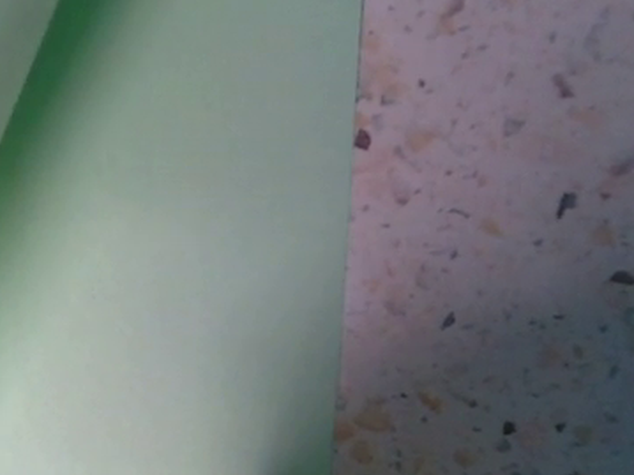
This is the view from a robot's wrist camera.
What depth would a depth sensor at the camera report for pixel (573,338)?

Looks like 73 mm.

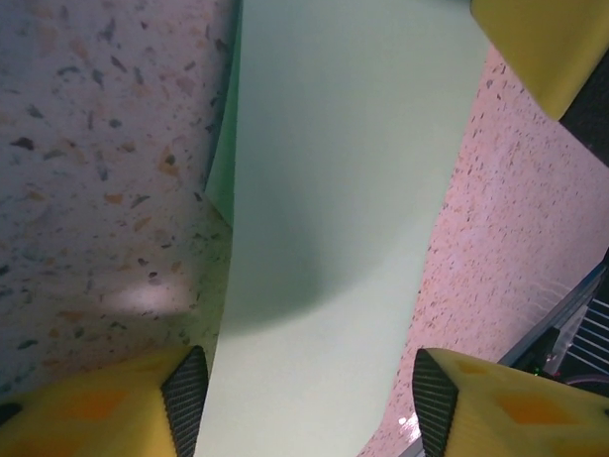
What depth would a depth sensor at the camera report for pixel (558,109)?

Looks like 79 mm.

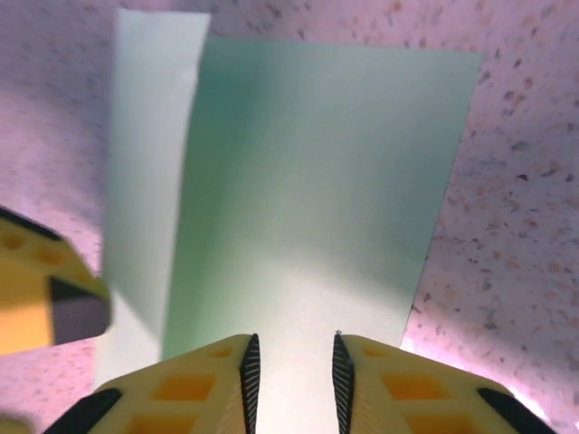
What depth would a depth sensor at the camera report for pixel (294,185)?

Looks like 126 mm.

